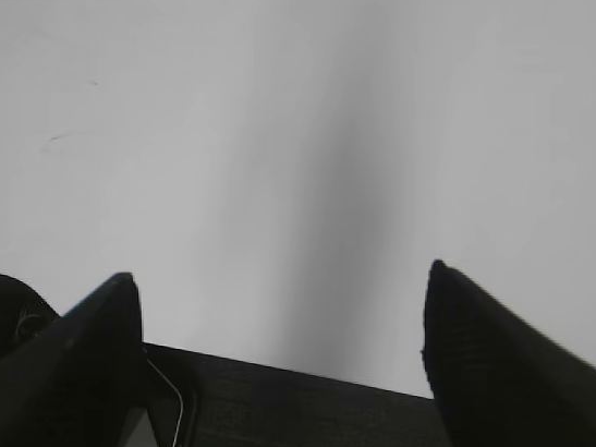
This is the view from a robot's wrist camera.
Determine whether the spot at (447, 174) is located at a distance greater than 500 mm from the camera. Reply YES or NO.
NO
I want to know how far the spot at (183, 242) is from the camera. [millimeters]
Estimated at 353 mm.
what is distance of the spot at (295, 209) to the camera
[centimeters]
Its depth is about 36.3 cm.
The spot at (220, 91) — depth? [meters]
The spot at (220, 91) sits about 0.366 m away.
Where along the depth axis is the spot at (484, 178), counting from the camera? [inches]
I'd say 14.9 in.
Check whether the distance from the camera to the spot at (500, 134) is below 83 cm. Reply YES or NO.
YES
